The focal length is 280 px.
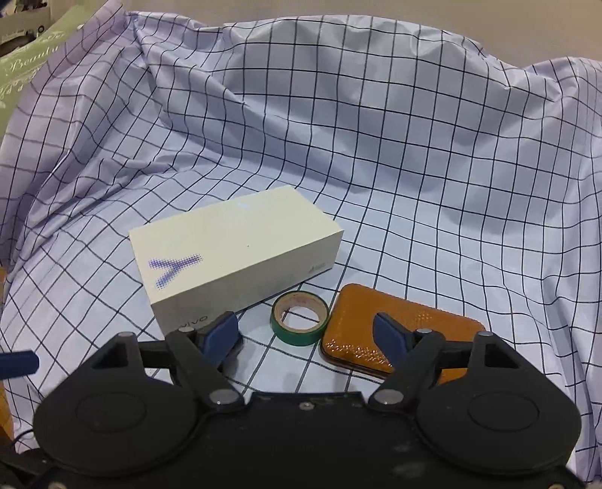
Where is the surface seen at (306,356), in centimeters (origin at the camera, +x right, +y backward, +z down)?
(-0.2, -21.3, 8.3)

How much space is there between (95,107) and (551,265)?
2.239 feet

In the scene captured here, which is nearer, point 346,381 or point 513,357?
point 513,357

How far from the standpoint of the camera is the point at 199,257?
0.206m

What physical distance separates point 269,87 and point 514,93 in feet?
1.136

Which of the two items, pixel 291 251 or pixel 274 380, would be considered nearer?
pixel 274 380

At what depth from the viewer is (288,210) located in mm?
271

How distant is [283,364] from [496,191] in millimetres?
344

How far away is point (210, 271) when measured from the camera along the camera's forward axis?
19.7cm

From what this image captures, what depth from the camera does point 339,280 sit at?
0.280 m

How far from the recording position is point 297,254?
23.7 cm

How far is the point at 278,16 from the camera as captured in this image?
314 millimetres

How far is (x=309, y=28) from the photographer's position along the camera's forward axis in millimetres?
300

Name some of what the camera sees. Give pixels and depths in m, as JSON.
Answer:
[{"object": "green tape roll", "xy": [300, 319], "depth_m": 0.239}, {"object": "orange wallet", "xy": [359, 319], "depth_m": 0.222}, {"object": "white phone box", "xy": [236, 259], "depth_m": 0.211}]

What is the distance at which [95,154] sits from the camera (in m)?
0.320

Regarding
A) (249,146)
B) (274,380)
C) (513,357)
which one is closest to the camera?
(513,357)

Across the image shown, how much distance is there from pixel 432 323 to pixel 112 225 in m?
0.362

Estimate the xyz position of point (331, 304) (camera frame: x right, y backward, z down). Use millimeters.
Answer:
(20, -254, 48)
